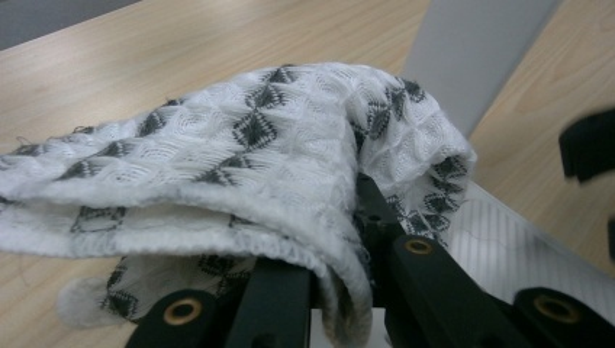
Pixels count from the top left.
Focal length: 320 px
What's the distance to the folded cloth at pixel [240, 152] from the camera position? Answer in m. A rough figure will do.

0.07

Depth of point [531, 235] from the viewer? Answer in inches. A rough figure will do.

5

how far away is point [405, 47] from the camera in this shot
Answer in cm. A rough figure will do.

26

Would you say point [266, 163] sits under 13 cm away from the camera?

Yes

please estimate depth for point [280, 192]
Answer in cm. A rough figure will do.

6

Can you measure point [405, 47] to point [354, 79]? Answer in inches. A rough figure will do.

8

